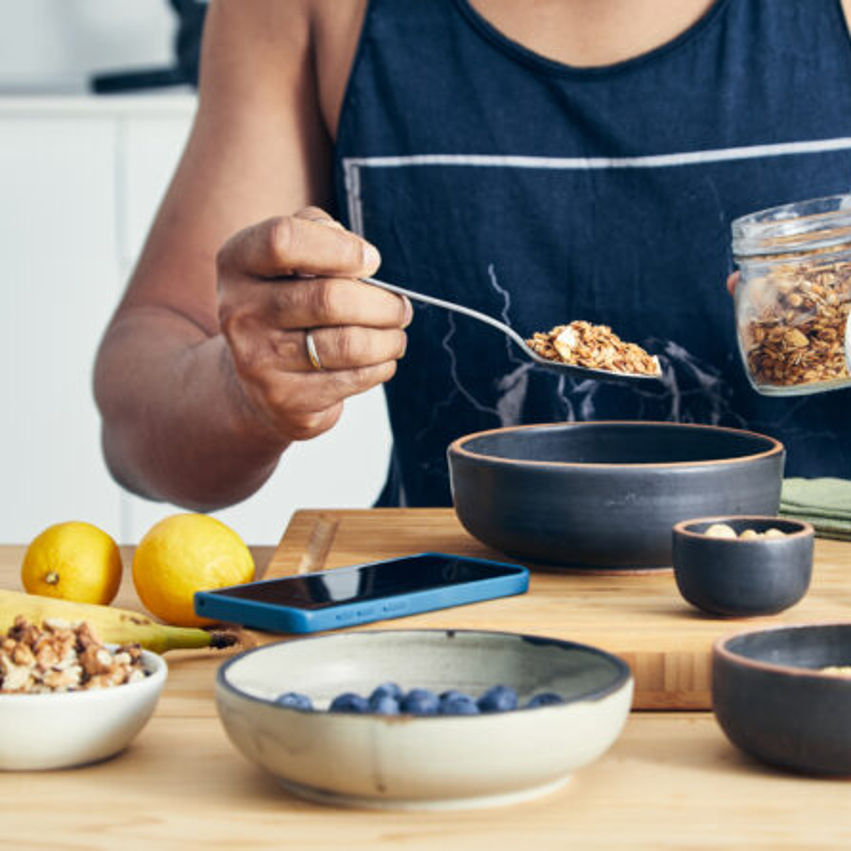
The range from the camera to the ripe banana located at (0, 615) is 95.2 centimeters.
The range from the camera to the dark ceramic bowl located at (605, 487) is 103.3 centimeters.
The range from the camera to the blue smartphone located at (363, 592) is 98.0 centimeters.
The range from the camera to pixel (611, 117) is 136.8 centimeters.
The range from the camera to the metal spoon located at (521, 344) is 114.5 centimeters.
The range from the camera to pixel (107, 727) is 83.8 centimeters.
